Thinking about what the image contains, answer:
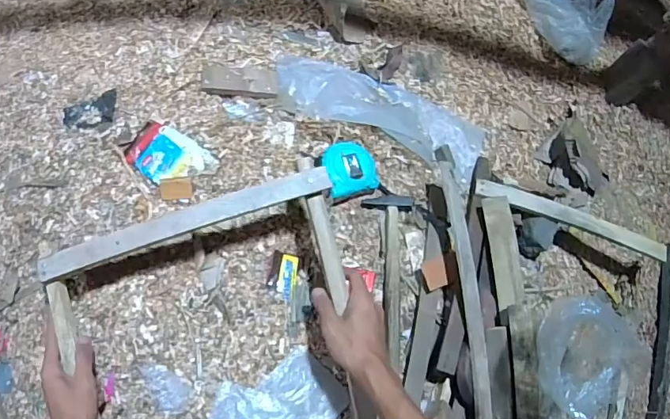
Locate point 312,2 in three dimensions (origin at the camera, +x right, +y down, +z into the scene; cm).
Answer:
(-2.1, -33.7, 74.5)

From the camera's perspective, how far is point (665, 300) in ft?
2.515

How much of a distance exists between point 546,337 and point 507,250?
0.187 metres

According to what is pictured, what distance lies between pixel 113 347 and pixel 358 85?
51.8 centimetres

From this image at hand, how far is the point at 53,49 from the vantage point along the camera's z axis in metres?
0.651

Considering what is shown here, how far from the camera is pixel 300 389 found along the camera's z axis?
1.891ft

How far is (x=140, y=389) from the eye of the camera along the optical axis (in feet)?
1.710

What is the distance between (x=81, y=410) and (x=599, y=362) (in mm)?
724

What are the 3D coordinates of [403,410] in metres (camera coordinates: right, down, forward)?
(0.071, 0.185, 0.433)

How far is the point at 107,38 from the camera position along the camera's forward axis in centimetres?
67.6

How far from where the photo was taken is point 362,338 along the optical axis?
1.633 ft

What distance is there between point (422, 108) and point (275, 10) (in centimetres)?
27.7

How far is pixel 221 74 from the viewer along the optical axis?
0.690 metres

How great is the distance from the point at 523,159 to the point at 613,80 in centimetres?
29.6

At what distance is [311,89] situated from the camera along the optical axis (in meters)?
0.732

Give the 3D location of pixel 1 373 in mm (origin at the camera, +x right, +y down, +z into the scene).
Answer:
(-422, 198, 490)

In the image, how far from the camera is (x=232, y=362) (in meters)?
0.569
